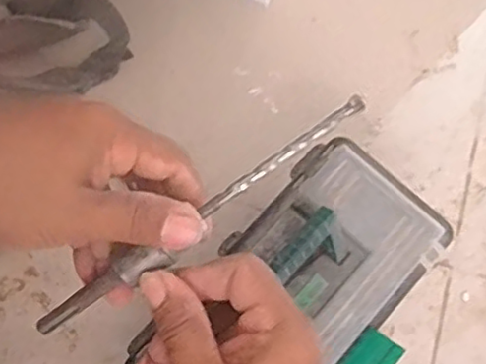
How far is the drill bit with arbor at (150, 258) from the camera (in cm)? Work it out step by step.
Edges: (36, 329), (363, 109)
Physical size ≈ 19.1 cm
Size in pixels = √((363 − 36)² + (329 − 109)²) = 394 px
Focal length ≈ 640 px
Depth = focal length × physical size / size in pixels = 640 × 19.1 / 394 = 31.0 cm
